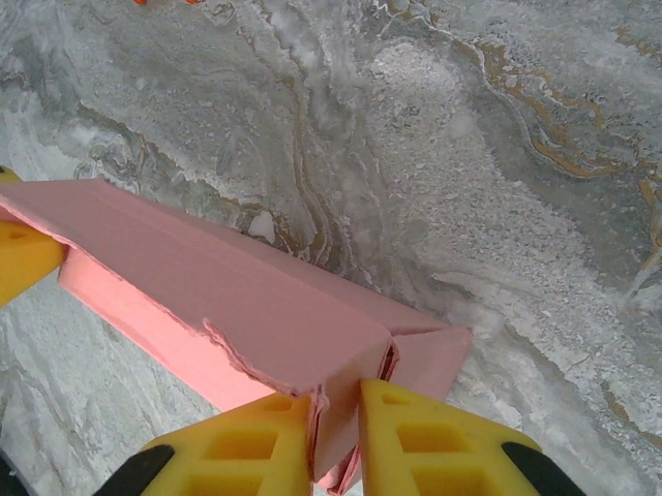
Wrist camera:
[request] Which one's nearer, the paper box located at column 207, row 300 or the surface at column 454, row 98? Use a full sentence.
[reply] Looking at the paper box located at column 207, row 300 and the surface at column 454, row 98, the camera sits closer to the paper box located at column 207, row 300.
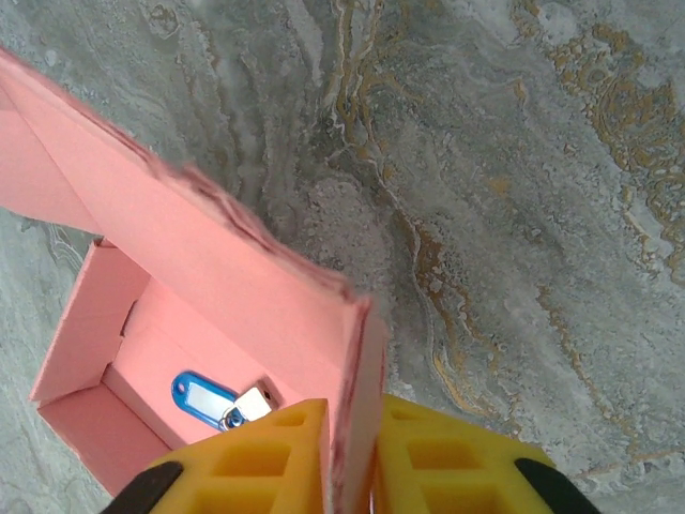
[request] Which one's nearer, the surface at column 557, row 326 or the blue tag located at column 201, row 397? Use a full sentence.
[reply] Looking at the surface at column 557, row 326 and the blue tag located at column 201, row 397, the camera sits closer to the surface at column 557, row 326.
